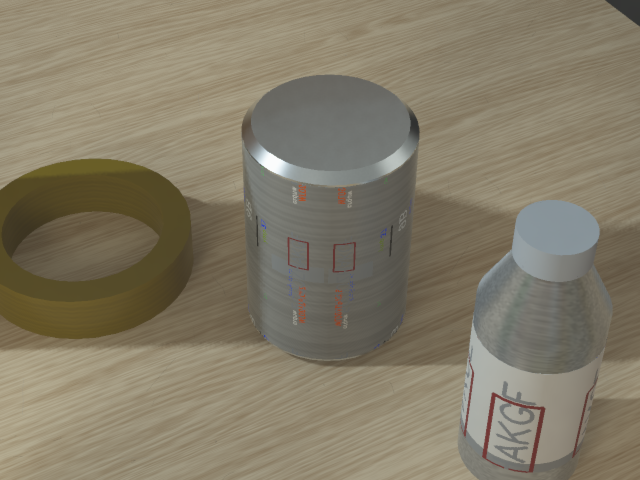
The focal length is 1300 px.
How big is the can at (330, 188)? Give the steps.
Real span ≈ 12.6 cm
Opposite edges: (330, 75), (330, 360)
Apparent span = 360 − 75 = 285 px
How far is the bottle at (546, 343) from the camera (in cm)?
48.9
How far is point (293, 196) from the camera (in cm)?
51.9
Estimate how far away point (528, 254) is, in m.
0.46
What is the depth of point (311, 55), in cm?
76.5
